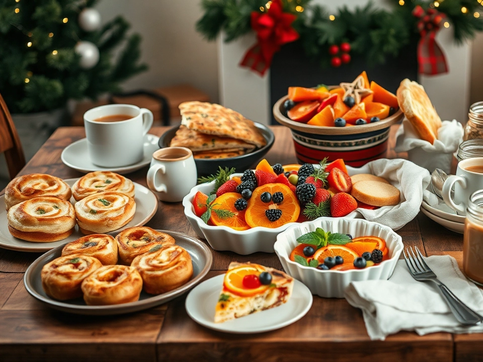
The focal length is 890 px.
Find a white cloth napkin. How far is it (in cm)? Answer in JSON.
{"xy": [418, 301], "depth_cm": 107.5}
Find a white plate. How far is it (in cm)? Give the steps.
Location: (247, 322)
Endpoints: (185, 306), (307, 310)
Size in pixels = √((307 - 185)² + (310 - 306)²) = 122 px
True size ≈ 14.6 cm
Depth = focal length · true size / size in pixels = 890 · 14.6 / 122 = 106.5 cm
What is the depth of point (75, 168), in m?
1.474
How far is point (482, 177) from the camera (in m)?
1.214
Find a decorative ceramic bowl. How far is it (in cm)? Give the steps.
Location: (338, 277)
Endpoints: (279, 260), (402, 249)
Size in pixels = √((402 - 279)² + (260 - 249)²) = 123 px
True size ≈ 15.6 cm
Depth = focal length · true size / size in pixels = 890 · 15.6 / 123 = 112.9 cm
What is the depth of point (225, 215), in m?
1.213
